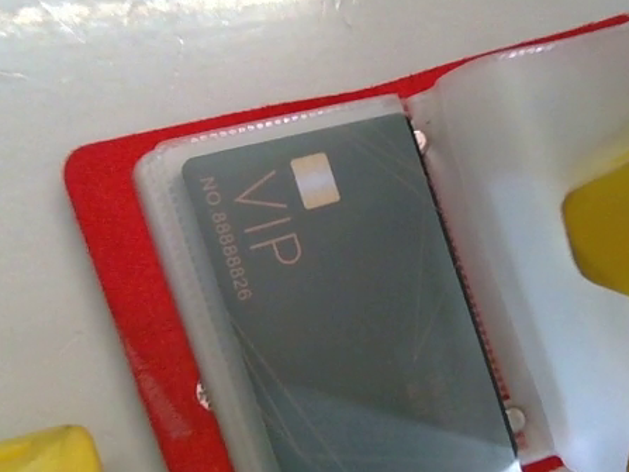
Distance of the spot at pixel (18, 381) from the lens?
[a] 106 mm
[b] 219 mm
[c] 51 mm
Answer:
a
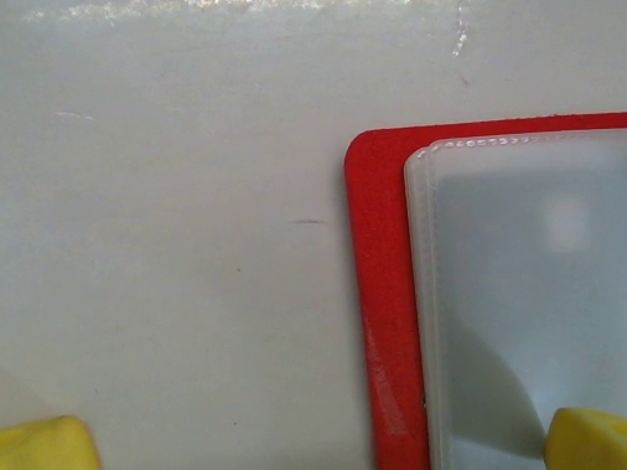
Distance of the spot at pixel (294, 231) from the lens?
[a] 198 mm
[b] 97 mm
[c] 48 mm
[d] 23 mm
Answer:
b
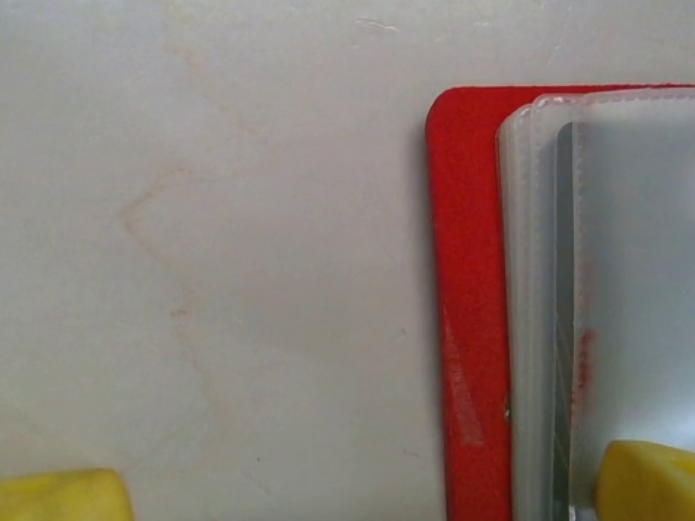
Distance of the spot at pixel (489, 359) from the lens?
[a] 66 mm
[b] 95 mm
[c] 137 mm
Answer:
b
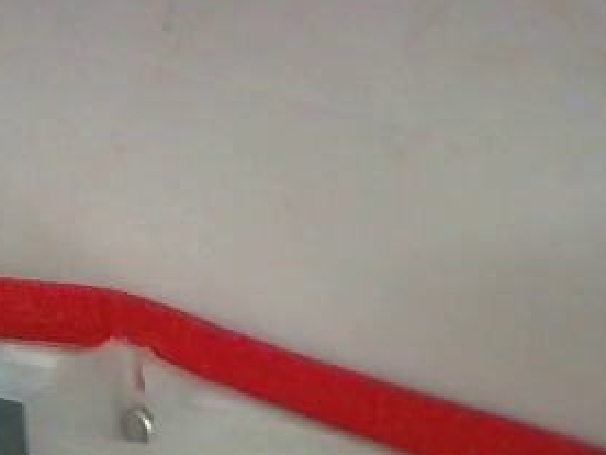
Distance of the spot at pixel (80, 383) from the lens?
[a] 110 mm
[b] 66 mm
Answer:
a
